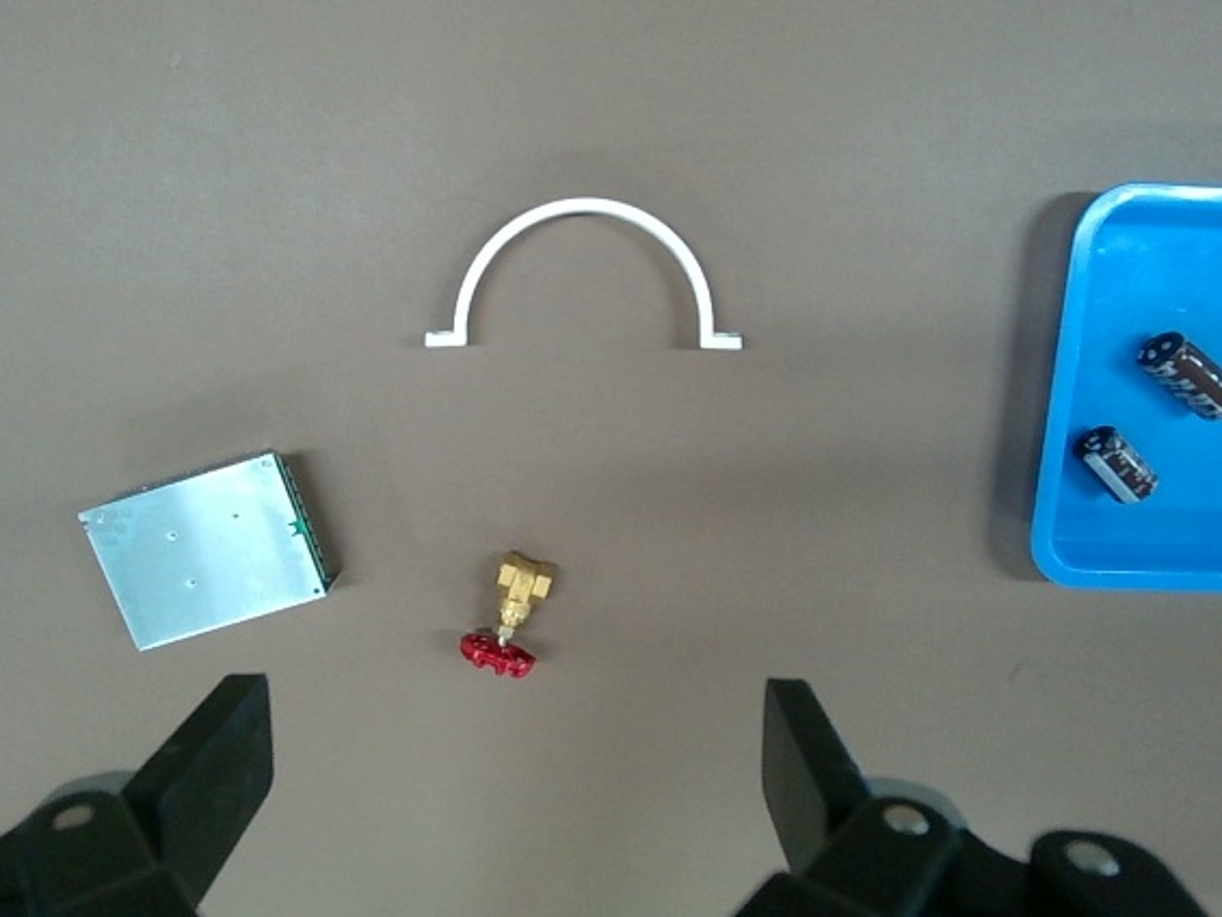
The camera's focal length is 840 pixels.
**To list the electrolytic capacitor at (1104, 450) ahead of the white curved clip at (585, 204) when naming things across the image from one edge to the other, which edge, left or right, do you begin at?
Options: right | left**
right

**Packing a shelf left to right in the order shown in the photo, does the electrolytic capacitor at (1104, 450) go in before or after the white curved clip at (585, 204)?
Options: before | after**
after

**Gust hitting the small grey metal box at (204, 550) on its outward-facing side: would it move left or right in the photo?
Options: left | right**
right

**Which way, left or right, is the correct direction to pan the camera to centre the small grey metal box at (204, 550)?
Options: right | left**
left

